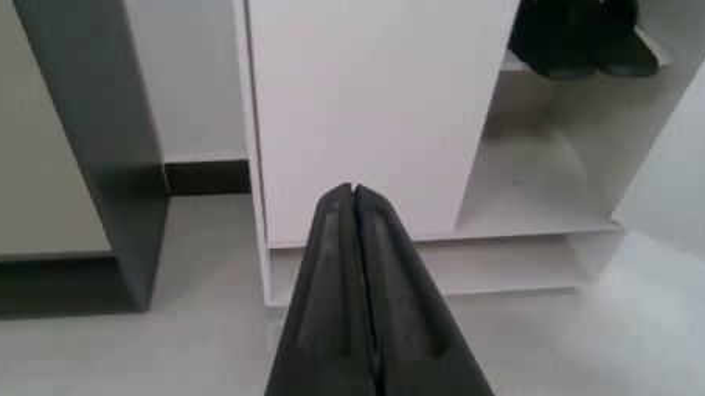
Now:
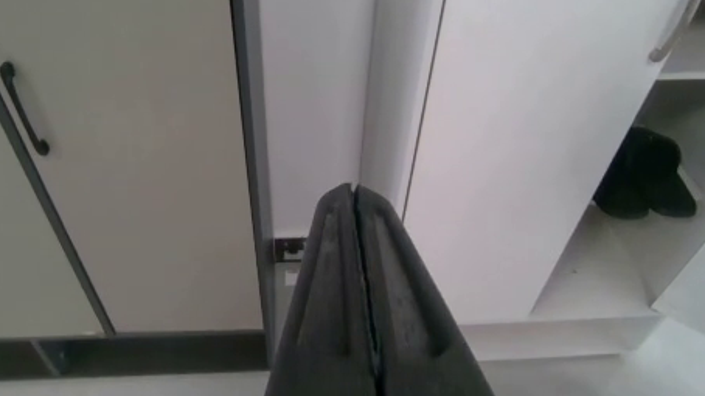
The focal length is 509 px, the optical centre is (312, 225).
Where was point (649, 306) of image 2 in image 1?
[608, 218]
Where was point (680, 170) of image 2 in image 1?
[638, 28]
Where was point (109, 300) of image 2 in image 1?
out of view
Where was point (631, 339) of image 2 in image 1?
[590, 267]
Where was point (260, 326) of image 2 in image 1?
[106, 247]
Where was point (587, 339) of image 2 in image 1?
[538, 271]
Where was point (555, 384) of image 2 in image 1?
[496, 325]
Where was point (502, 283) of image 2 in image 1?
[410, 182]
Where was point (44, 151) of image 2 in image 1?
out of view
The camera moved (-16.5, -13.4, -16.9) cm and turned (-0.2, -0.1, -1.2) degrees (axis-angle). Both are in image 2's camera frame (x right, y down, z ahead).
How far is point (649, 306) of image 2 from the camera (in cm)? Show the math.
Match in image 1: (608, 218)
Lens distortion: small
Corrected for the turn = (608, 218) rotated by (0.2, 0.1, 1.2) degrees = (609, 222)
Parallax in y = 222 - 306 = -84 px
Pixels from centre = 222 - 225 = -3 px
Depth = (focal length × move down - pixels from centre × move ahead) / parallax = (509 × (-13.4) - (-3) × (-16.9)) / (-84) = (-6820.6 - 50.7) / (-84) = -6871.3 / (-84) = 81.8 cm
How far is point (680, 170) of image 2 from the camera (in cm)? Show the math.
Match in image 1: (638, 28)
Lens distortion: small
Corrected for the turn = (638, 28) rotated by (0.2, 0.1, 1.2) degrees = (644, 33)
Parallax in y = 33 - 170 = -137 px
Pixels from centre = 33 - 225 = -192 px
Depth = (focal length × move down - pixels from centre × move ahead) / parallax = (509 × (-13.4) - (-192) × (-16.9)) / (-137) = (-6820.6 - 3244.8) / (-137) = -10065.4 / (-137) = 73.5 cm
